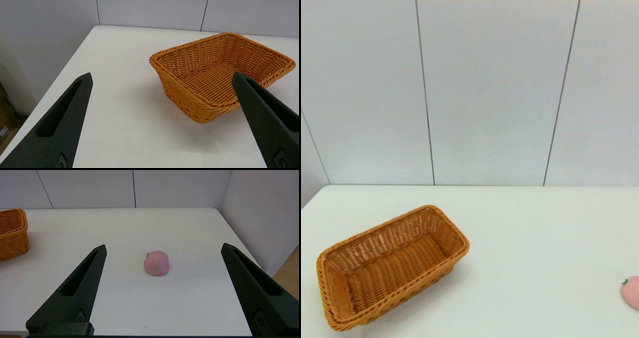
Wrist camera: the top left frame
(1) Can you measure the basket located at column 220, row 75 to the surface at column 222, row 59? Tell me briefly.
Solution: About 3 inches apart.
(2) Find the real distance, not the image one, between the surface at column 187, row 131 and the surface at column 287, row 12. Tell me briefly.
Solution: ~24 inches
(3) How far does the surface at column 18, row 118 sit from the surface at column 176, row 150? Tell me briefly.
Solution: About 44 inches apart.
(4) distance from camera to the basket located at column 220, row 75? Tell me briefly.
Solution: 19 inches or so.
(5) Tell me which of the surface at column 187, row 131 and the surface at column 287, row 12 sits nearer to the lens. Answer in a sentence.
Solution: The surface at column 187, row 131 is closer to the camera.
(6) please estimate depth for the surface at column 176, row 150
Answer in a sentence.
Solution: It's about 13 inches away.
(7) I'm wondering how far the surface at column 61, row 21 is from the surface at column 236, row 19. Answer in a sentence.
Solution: It's about 25 inches.
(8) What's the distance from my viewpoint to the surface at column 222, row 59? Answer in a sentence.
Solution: It's roughly 21 inches from the lens.
